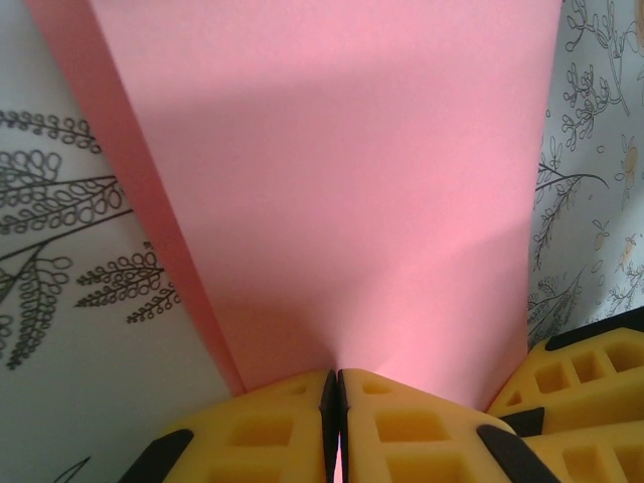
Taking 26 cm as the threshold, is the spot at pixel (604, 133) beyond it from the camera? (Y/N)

N

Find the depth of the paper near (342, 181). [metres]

Roughly 0.080 m

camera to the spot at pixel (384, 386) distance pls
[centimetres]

Roughly 7.8 cm

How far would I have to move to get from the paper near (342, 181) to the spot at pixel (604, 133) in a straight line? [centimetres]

Roughly 14.0 cm

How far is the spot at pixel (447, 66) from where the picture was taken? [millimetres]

Roughly 91 mm

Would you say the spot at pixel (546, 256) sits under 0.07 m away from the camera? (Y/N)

N

